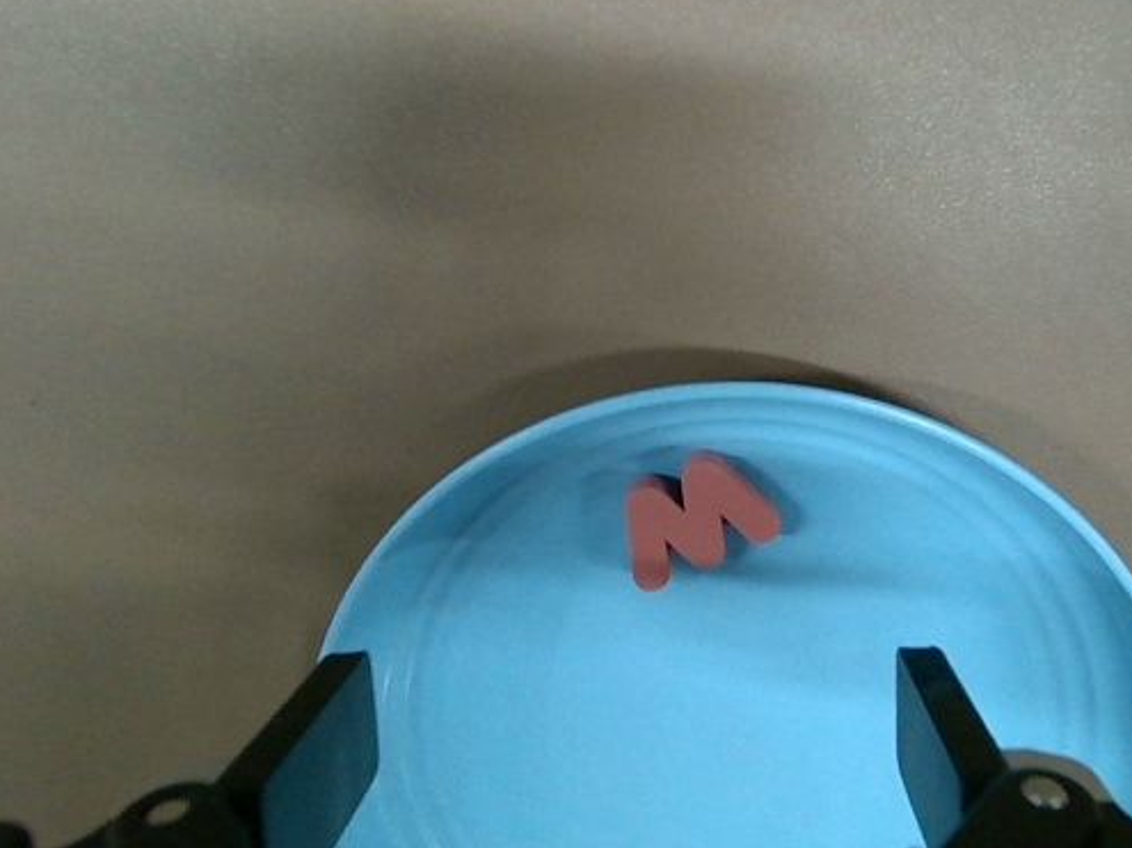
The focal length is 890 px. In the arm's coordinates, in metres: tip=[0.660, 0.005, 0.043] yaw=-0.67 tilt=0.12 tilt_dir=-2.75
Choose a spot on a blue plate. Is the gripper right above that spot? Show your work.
Blue plate: pixel (586, 730)
Spot straight below the gripper: (656, 563)
Offset right in the image ~ -0.018 m
Offset up in the image ~ -0.048 m
Image right, in the arm's axes = (cos(yaw), sin(yaw)) = (cos(-0.67), sin(-0.67)) = (0.784, -0.621)
Image up, in the arm's axes = (-sin(yaw), cos(yaw)) = (0.621, 0.784)
Move = offset right * image right + offset up * image up = -0.018 * (0.784, -0.621) + (-0.048) * (0.621, 0.784) = (-0.044, -0.026) m
Goal = tip + move = (0.660, 0.005) + (-0.044, -0.026) = (0.616, -0.021) m
Distance to move = sqrt((-0.044)**2 + (-0.026)**2) = 0.051 m
Lined up (within 0.02 m)? 0.051 >= 0.02, so no
